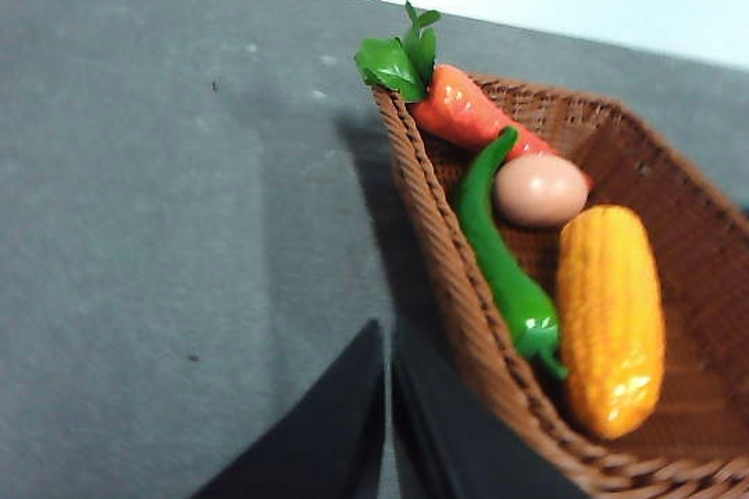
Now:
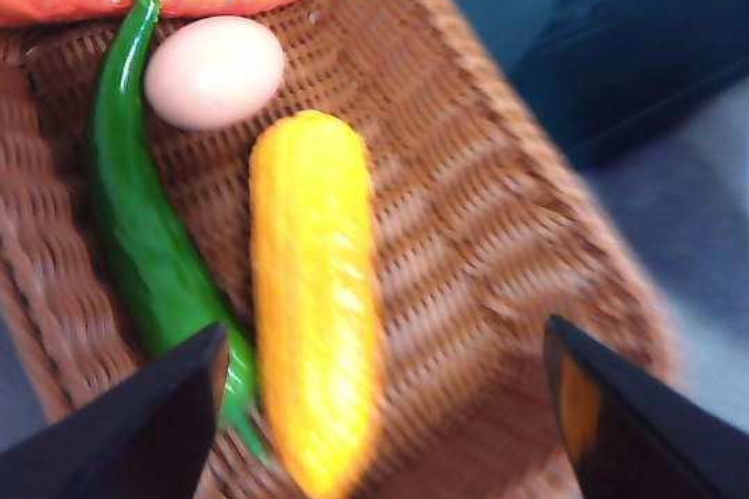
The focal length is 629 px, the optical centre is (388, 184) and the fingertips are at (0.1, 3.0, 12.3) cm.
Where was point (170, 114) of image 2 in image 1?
[506, 204]
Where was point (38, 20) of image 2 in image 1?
[449, 123]
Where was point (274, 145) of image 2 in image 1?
[588, 214]
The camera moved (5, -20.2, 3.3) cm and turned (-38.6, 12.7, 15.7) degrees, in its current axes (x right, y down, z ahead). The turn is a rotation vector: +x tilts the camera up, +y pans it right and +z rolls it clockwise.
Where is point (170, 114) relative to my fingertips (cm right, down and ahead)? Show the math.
Match in image 1: (506, 204)
Lens distortion: small
Corrected for the turn = (506, 204) rotated by (38.6, -12.7, -15.7) degrees = (304, -301)
Disparity in y = -301 - 114 = -415 px
Pixels from centre = -301 - 184 = -485 px
Depth = (focal length × move down - pixels from centre × move ahead) / disparity = (629 × (-20.2) - (-485) × 3.3) / (-415) = (-12705.8 - (-1600.5)) / (-415) = -11105.3 / (-415) = 26.8 cm
Right of the camera = (x - centre x) × depth / focal length = (170 - 388) × 26.8 / 629 = -9.3 cm
Down from the camera = (y - centre y) × depth / focal length = (114 - 184) × 26.8 / 629 = -3.0 cm
From the fingertips = (right, down, depth) - fingertips = (-9.3, -3.0, 26.8) - (0.1, 3.0, 12.3) = (-9.4, -6.0, 14.5) cm
Is that point where the fingertips would close? no
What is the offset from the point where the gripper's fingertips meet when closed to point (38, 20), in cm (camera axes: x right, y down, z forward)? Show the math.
Match in image 1: (449, 123)
Lens distortion: small
Corrected for the turn = (449, 123) rotated by (38.6, -12.7, -15.7) degrees = (198, -424)
Disparity in y = -424 - 20 = -444 px
Pixels from centre = -424 - 184 = -608 px
Depth = (focal length × move down - pixels from centre × move ahead) / disparity = (629 × (-20.2) - (-608) × 3.3) / (-444) = (-12705.8 - (-2006.4)) / (-444) = -10699.4 / (-444) = 24.1 cm
Right of the camera = (x - centre x) × depth / focal length = (38 - 388) × 24.1 / 629 = -13.4 cm
Down from the camera = (y - centre y) × depth / focal length = (20 - 184) × 24.1 / 629 = -6.3 cm
From the fingertips = (right, down, depth) - fingertips = (-13.4, -6.3, 24.1) - (0.1, 3.0, 12.3) = (-13.5, -9.3, 11.8) cm
Is that point where the fingertips would close? no
